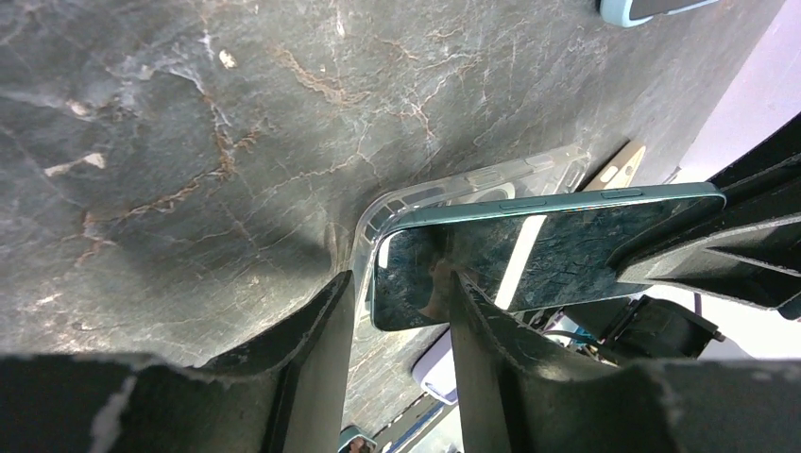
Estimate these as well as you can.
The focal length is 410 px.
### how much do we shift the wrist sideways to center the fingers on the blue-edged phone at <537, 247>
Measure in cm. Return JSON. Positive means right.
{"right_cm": 5.4}

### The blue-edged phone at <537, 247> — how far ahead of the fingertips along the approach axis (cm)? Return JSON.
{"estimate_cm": 1.7}

